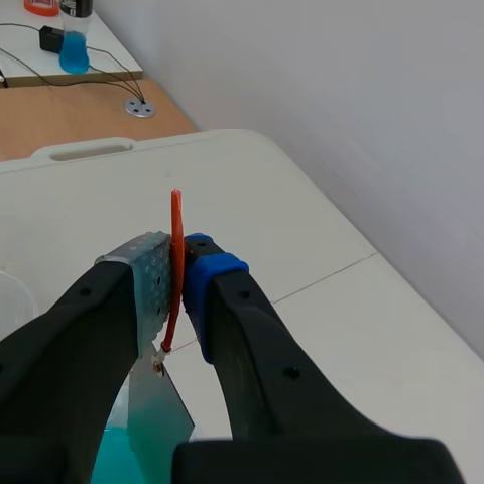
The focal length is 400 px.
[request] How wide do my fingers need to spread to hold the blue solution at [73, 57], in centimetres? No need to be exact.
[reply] 6 cm or so.
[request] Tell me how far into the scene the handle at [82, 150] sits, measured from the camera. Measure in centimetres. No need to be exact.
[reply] Its depth is about 48 cm.
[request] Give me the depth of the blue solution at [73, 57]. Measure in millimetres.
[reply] Roughly 932 mm from the viewpoint.
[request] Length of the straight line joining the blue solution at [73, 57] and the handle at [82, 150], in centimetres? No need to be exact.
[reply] Estimated: 58 cm.
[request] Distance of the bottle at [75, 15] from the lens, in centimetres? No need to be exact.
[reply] Estimated at 85 cm.
